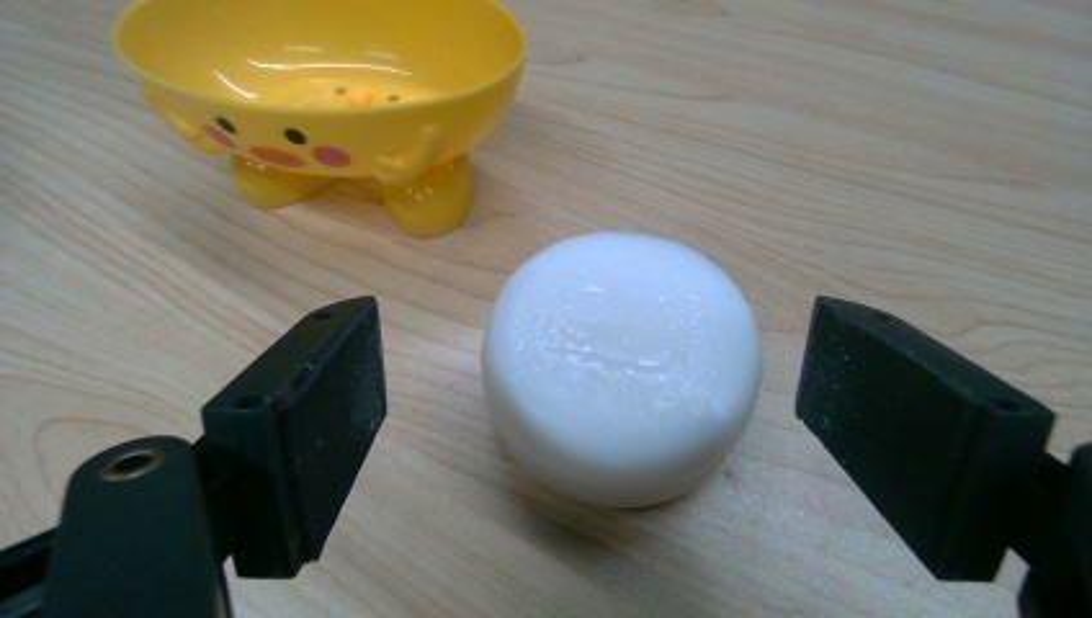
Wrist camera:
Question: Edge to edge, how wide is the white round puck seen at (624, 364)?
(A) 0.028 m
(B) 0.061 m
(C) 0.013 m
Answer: (B) 0.061 m

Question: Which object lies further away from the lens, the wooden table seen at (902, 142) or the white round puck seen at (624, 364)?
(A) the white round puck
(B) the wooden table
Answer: (B) the wooden table

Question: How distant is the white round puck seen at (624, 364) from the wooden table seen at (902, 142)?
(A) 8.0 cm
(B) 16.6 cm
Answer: (B) 16.6 cm

